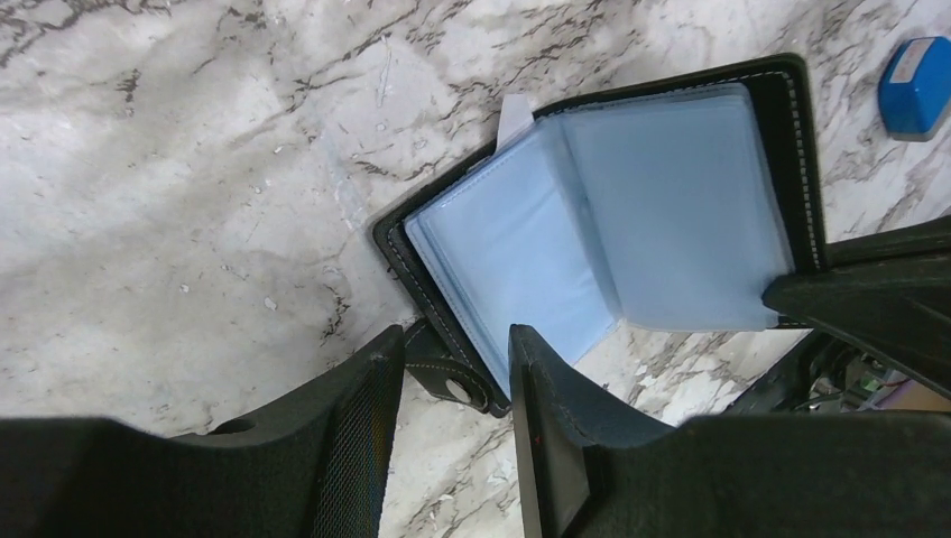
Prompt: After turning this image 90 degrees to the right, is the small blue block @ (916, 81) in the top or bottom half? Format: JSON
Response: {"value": "bottom"}

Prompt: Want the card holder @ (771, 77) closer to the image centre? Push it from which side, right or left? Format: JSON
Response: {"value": "right"}

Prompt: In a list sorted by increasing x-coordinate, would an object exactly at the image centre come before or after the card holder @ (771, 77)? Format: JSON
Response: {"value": "before"}

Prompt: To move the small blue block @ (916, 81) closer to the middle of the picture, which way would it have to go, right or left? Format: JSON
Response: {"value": "left"}

